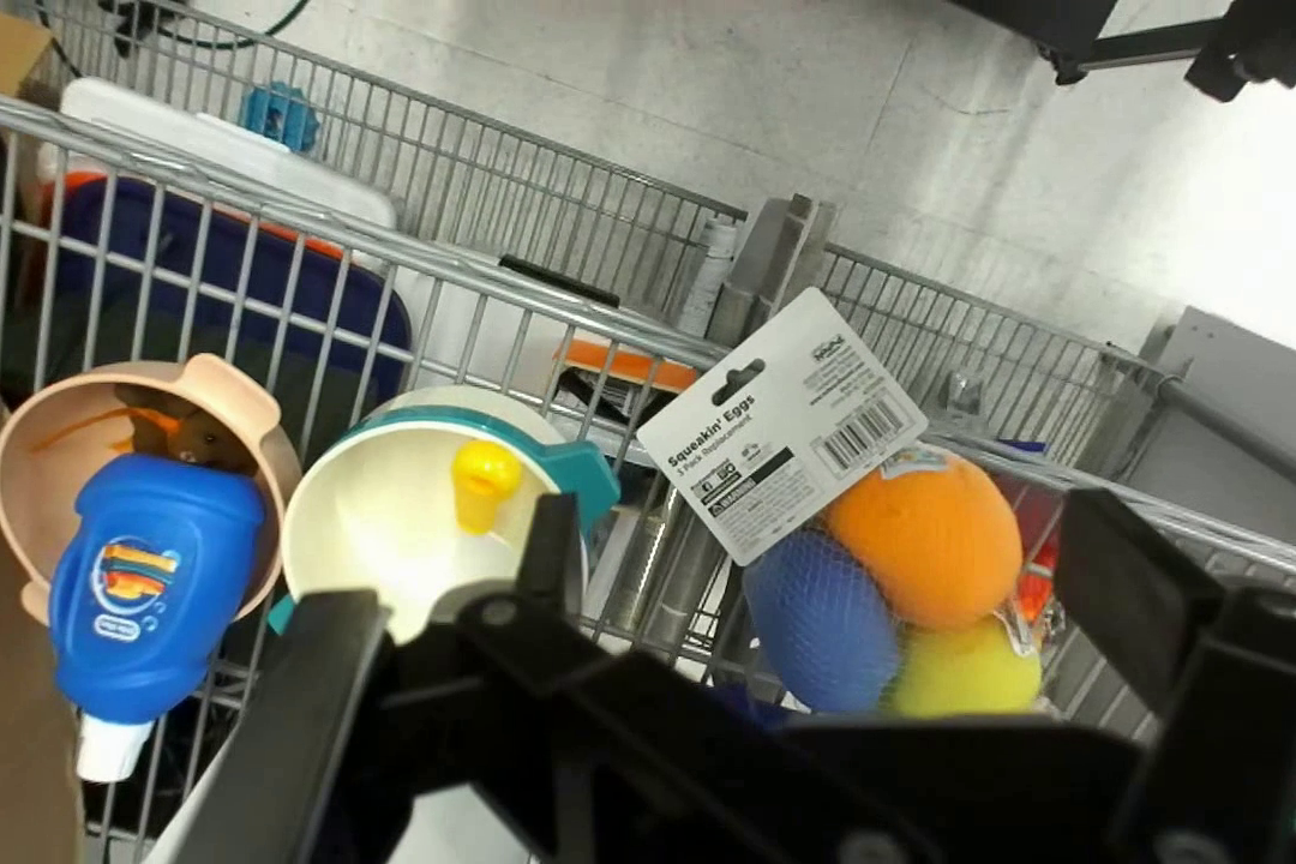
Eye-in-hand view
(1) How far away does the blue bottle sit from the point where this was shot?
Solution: about 33.7 centimetres
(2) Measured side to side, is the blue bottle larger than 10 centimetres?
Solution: no
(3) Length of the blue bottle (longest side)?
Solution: about 12.9 centimetres
